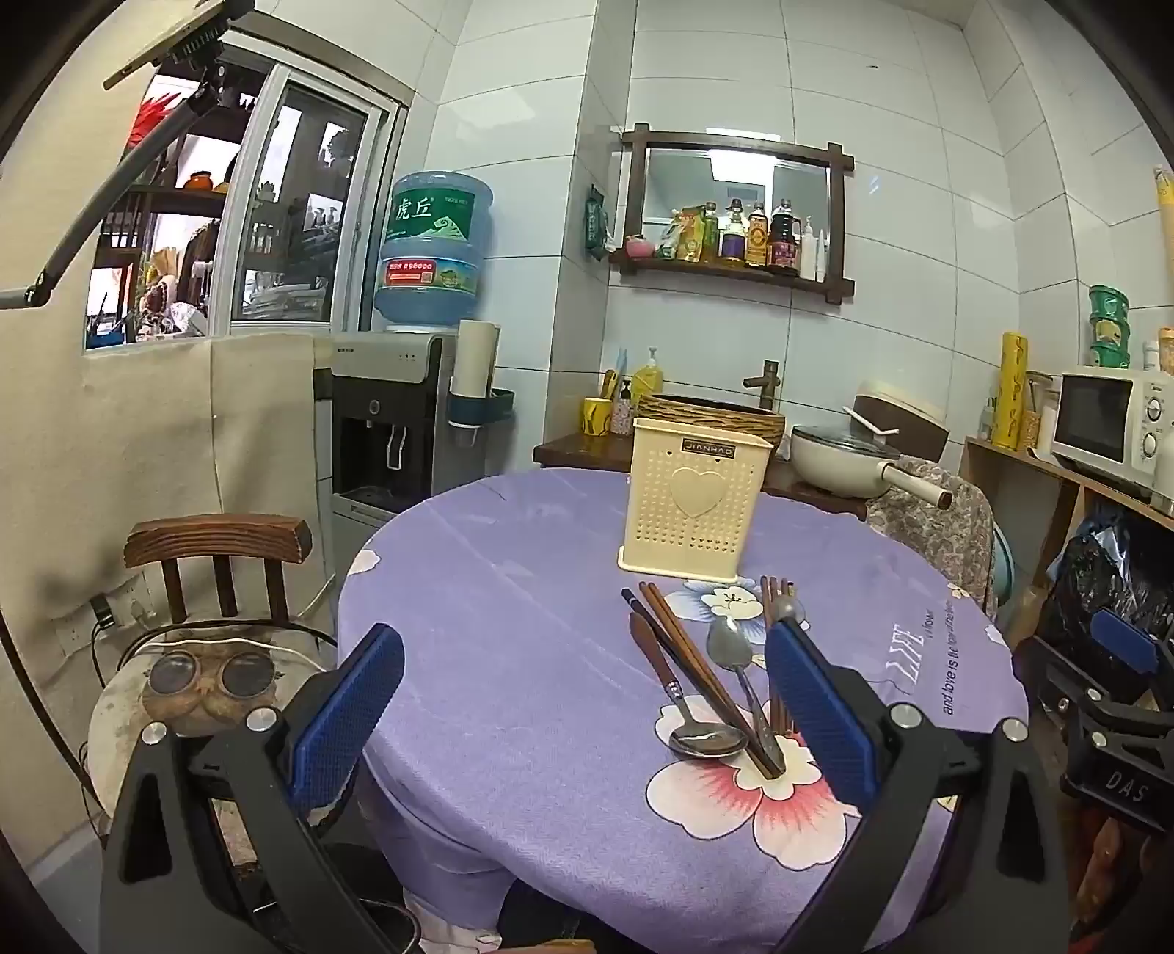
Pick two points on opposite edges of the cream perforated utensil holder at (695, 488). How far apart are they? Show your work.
True size: about 12.9 cm
Edges: (630, 493), (752, 511)
Size in the image = sqrt((752 - 630)^2 + (511 - 493)^2) = 123 px
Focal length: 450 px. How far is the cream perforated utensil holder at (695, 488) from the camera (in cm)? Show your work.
Depth = focal length * true size / size in the image = 450 * 12.9 / 123 = 47.2 cm
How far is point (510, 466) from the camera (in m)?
1.186
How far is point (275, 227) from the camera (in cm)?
78.1
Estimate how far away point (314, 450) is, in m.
0.976
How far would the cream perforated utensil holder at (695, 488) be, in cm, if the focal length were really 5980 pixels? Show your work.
Depth = focal length * true size / size in the image = 5980 * 12.9 / 123 = 627.2 cm
